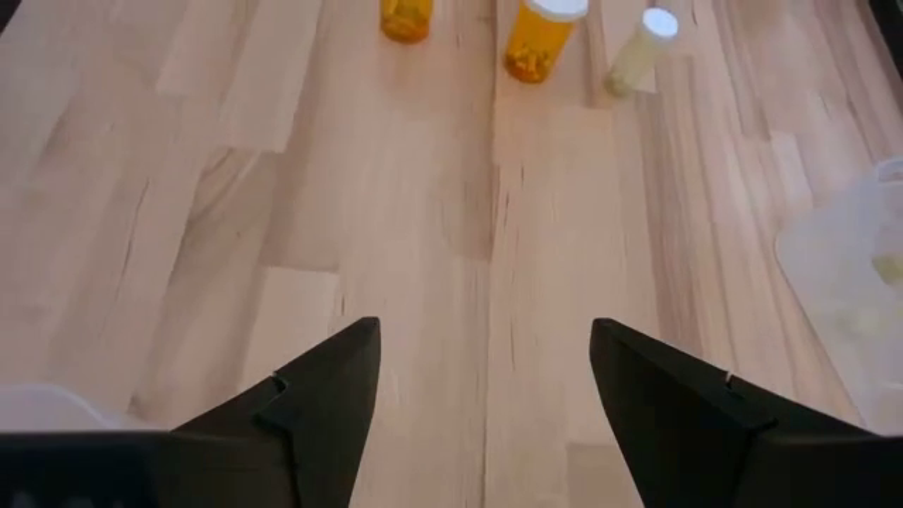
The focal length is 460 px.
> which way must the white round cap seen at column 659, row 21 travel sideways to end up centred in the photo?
left
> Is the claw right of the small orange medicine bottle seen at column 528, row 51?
no
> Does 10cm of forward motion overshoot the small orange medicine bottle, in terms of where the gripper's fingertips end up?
no
